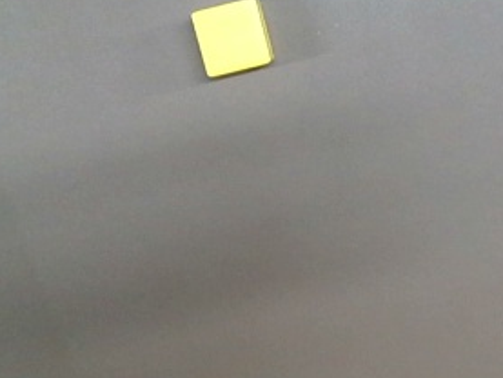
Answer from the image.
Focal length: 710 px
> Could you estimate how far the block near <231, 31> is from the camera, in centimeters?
53.9 cm
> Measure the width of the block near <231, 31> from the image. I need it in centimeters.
5.2 cm
